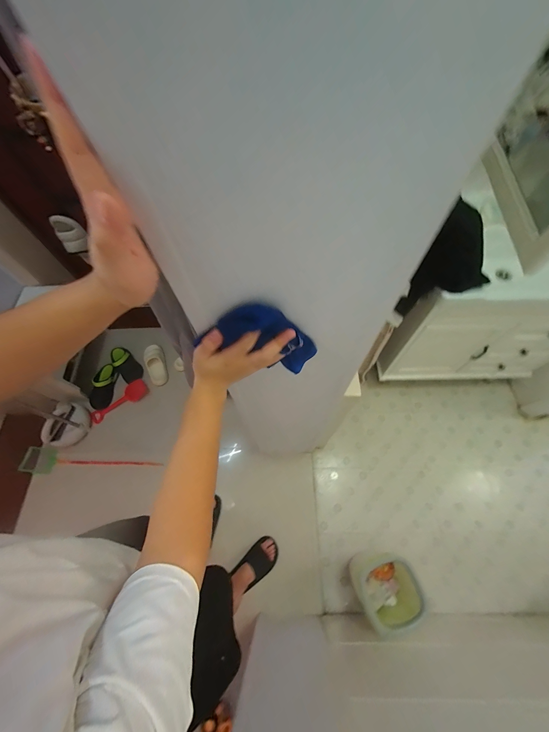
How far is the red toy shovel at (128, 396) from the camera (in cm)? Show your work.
Endpoints: (90, 417), (147, 385)
True span ≈ 36.3 cm
Span in the image = √((147 - 90)² + (417 - 385)²) = 65 px
Focal length ≈ 280 px
Distance = focal length × true span / span in the image = 280 × 36.3 / 65 = 156.4 cm
